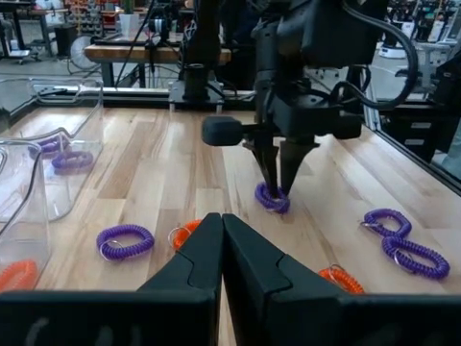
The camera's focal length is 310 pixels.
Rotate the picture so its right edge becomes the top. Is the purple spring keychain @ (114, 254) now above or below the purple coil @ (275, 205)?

Below

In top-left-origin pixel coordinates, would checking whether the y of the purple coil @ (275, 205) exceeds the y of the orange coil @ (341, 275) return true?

No

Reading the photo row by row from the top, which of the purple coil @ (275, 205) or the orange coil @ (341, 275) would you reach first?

The purple coil

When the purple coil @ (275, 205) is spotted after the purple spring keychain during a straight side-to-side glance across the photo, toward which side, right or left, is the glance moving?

Right

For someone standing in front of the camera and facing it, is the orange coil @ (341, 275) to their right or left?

Left

